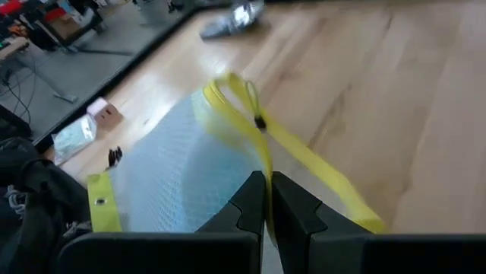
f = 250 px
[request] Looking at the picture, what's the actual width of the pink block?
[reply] roughly 3.9 centimetres
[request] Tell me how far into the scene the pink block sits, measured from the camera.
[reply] roughly 46.5 centimetres
